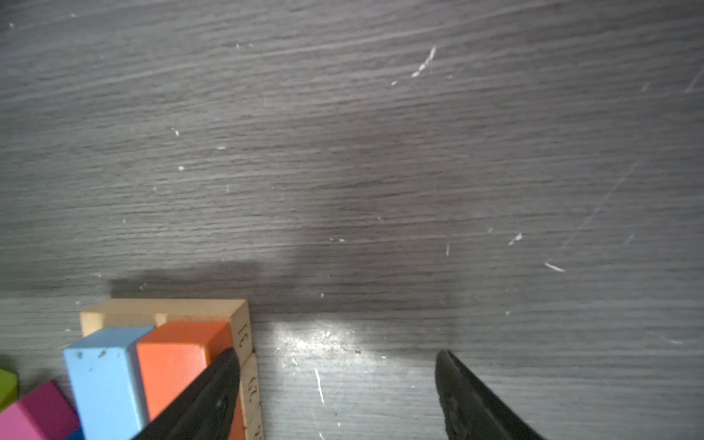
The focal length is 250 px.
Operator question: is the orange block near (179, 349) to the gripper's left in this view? Yes.
